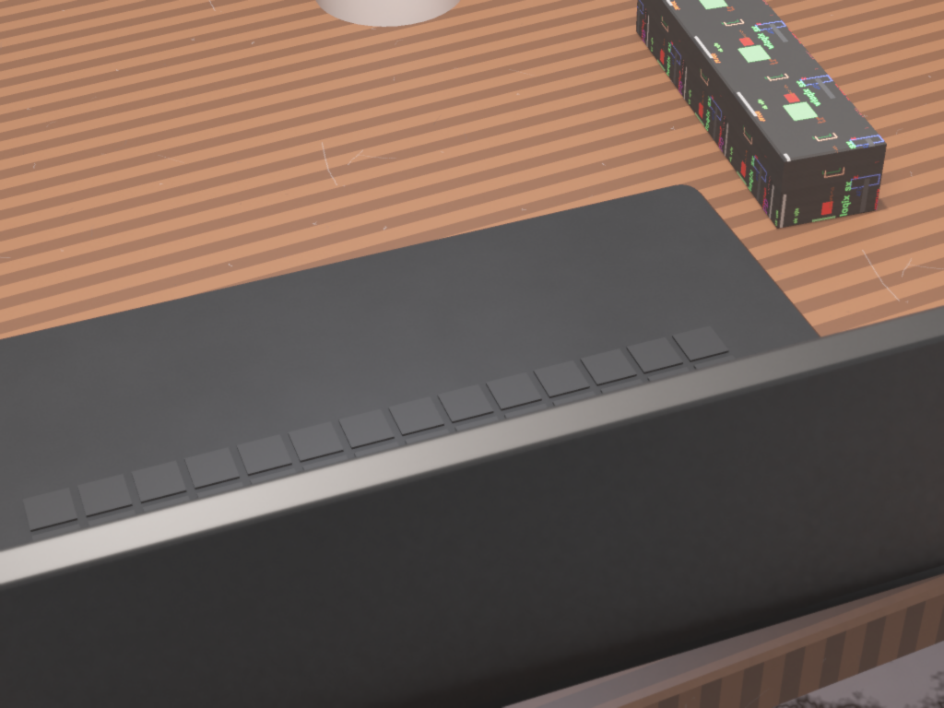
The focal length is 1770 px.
**Question:** How far are the laptop seen at (466, 515) and the box seen at (767, 107) from each other? Round it. Tell me briefly.
**Answer:** Around 42 centimeters.

**Question:** So how far away from us is the laptop seen at (466, 515) in this picture? Round it. Tell me briefly.
**Answer:** Depth: 38 centimeters.

**Question:** How far away from the viewer does the box seen at (767, 107) sit? Round it. Tell me briefly.
**Answer:** Its depth is about 76 centimeters.

**Question:** Does the spot at (17, 694) lie farther from the camera than the spot at (861, 212)? True or false?
**Answer:** false

